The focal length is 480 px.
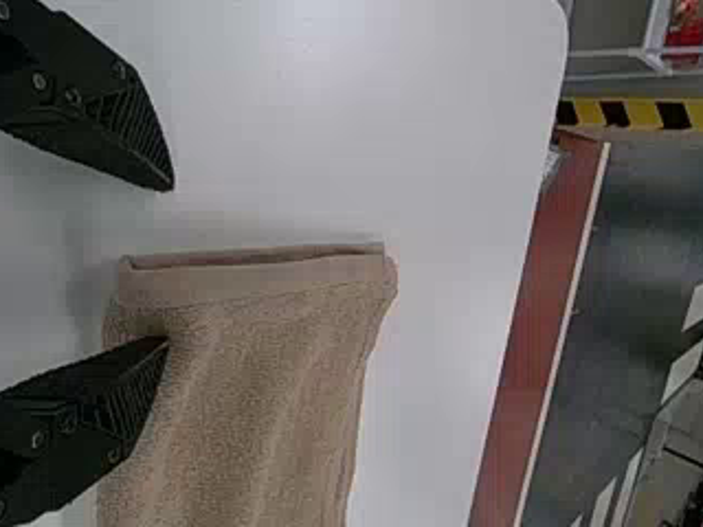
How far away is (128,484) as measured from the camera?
8.08 inches

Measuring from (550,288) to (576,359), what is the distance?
893 mm

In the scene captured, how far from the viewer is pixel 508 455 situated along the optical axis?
9.250ft

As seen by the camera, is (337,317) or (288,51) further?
(337,317)

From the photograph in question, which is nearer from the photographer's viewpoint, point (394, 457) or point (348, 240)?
point (348, 240)

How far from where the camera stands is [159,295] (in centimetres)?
19.8

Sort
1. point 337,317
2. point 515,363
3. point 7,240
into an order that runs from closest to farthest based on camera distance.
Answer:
point 7,240 < point 337,317 < point 515,363

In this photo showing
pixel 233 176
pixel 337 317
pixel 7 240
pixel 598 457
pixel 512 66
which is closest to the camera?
pixel 7 240

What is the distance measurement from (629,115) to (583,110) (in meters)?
0.17

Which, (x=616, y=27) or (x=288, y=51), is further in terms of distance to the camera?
(x=616, y=27)

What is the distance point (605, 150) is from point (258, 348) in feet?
9.64

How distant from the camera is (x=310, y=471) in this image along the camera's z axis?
27.8 centimetres

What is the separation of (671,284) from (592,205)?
2.63 metres

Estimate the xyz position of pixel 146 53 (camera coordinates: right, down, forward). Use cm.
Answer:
(-7.8, -7.9, 17.6)

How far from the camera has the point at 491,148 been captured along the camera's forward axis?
0.36 meters

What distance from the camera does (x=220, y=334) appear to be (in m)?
0.22

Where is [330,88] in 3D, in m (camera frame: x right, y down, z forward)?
(-0.011, -0.089, 0.241)

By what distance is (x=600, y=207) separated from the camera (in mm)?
2860

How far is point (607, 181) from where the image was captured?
2.83 metres

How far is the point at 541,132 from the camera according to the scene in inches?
15.80

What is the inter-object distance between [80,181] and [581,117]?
207.9 cm

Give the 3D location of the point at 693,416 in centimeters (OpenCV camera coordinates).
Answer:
(490.6, 219.8, 691.8)

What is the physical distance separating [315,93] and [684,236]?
536.3cm
